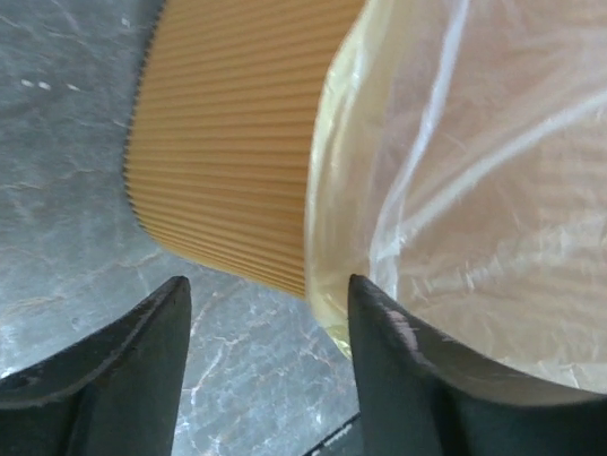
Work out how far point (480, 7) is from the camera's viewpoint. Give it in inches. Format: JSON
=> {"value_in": 4.3}
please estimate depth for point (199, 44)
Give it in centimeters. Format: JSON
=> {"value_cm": 20.8}
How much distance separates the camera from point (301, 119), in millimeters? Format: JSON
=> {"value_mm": 159}
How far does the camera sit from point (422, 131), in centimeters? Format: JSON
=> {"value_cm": 12.3}
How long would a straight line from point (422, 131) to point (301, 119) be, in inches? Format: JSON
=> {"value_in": 1.9}
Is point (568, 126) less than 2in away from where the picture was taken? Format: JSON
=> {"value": false}
